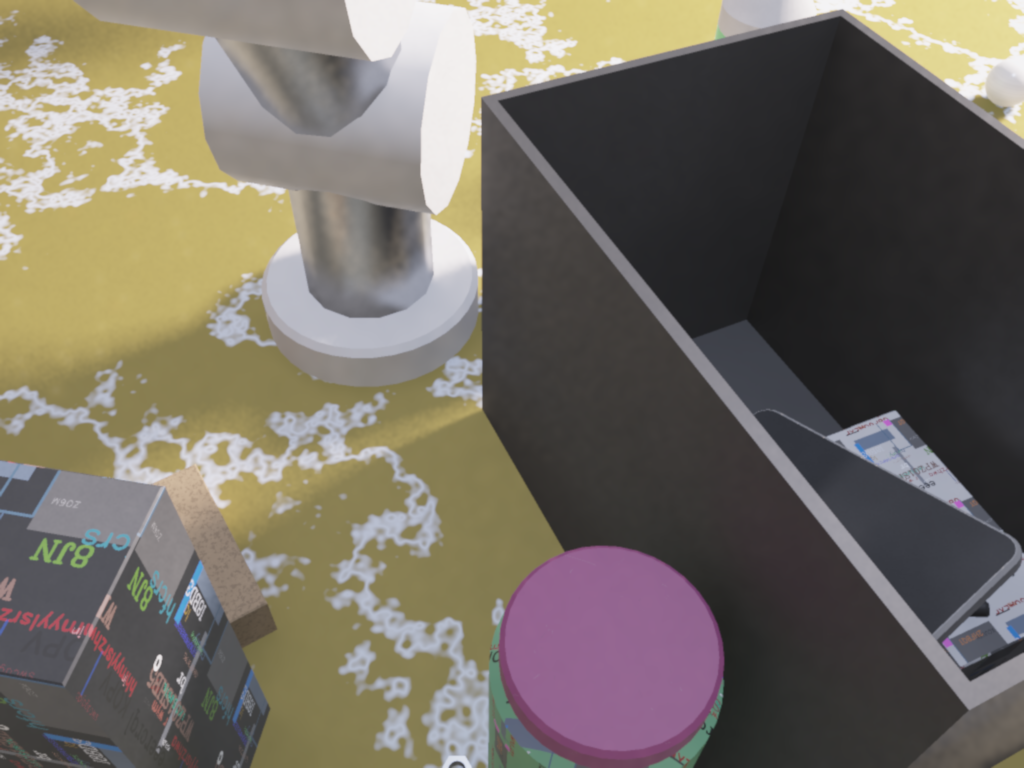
The jar @ (x=603, y=666) sits 30.6 cm from the camera.
The range from the camera to the ball @ (x=1006, y=83) is 77.7 cm.
Checking point (x=1003, y=426) against point (x=961, y=674), the farther from the camera turns out to be point (x=1003, y=426).
distance from the jar @ (x=603, y=666) to the ball @ (x=1006, y=83) is roughly 70.3 cm
As far as I can tell, point (x=411, y=211) is 52.9 cm from the camera.
